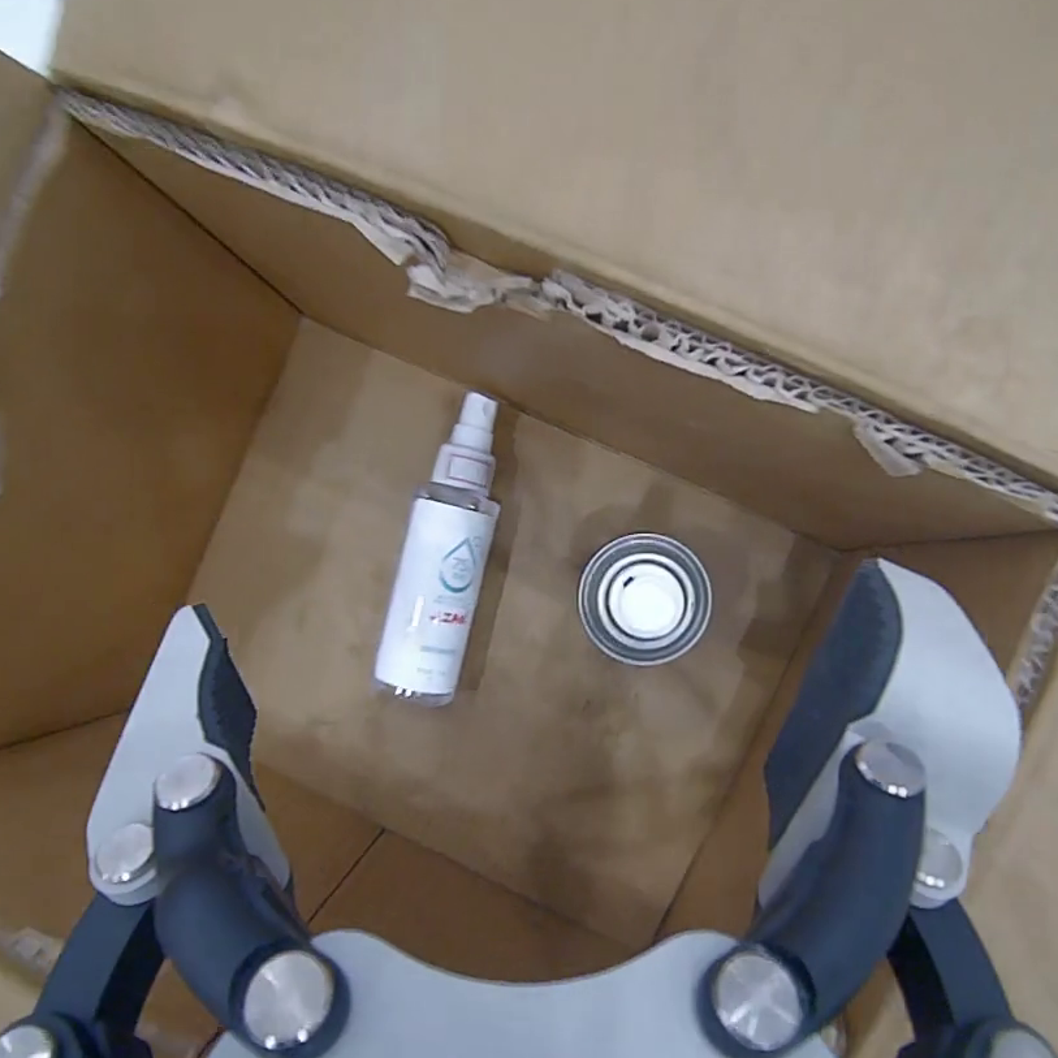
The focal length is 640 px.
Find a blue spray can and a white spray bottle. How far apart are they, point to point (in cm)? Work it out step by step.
Blue spray can: pixel (643, 603), depth: about 28.5 cm
White spray bottle: pixel (440, 562), depth: about 27.7 cm
Gap across the image: about 9.2 cm
Depth gap = 28.5 - 27.7 = 0.8 cm
Straight-line distance = sqrt(gap across the image^2 + depth gap^2) = sqrt(9.2^2 + 0.8^2) = 9.2 cm
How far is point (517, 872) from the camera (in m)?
0.31
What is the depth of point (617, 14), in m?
0.14
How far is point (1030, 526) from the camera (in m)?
0.16
